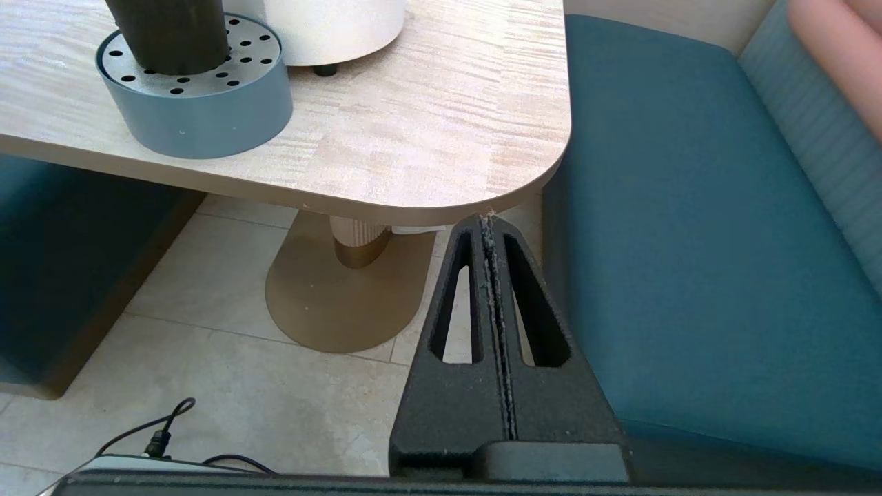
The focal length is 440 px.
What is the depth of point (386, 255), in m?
1.194
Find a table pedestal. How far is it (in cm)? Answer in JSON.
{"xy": [341, 307], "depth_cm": 108.9}
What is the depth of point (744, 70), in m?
1.150
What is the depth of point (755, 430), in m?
0.541
